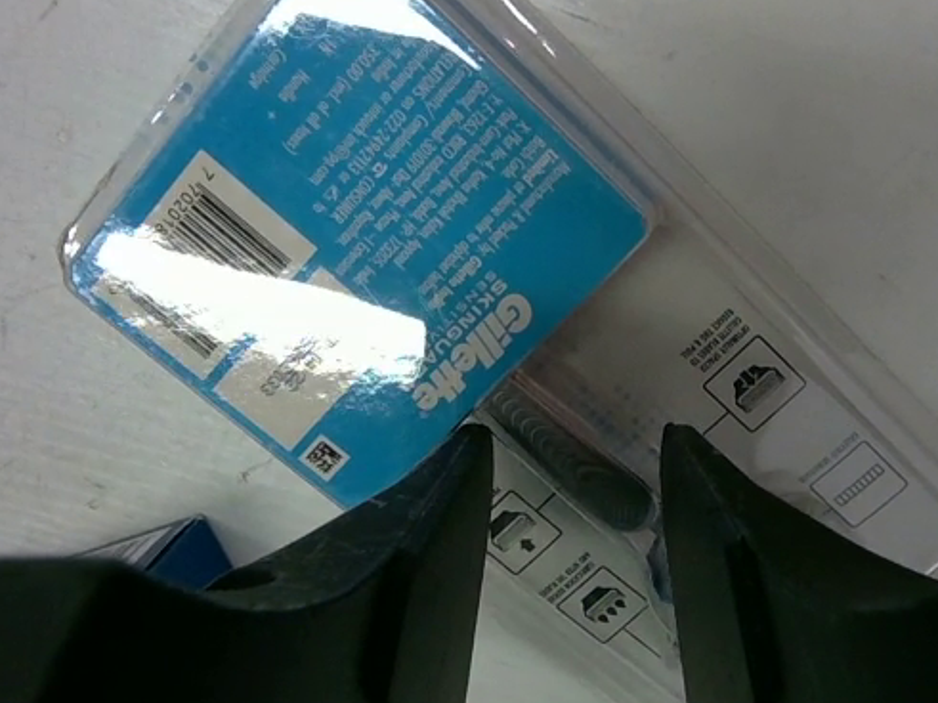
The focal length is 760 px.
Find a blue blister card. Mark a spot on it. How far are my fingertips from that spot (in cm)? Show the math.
Where the fingertips would meet: pixel (562, 426), depth ≈ 14.9 cm
Blue blister card: pixel (362, 228), depth ≈ 13.1 cm
Forward = object depth − fingertip depth = 13.1 − 14.9 = -1.8 cm
Right of the fingertips ≈ -3.4 cm
Down from the fingertips ≈ -3.7 cm
Total distance = √(forward² + right² + down²) = √((-1.8)² + (-3.4)² + (-3.7)²) = 5.3 cm
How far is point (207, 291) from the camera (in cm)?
13.3
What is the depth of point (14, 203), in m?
0.149
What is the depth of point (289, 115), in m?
0.125
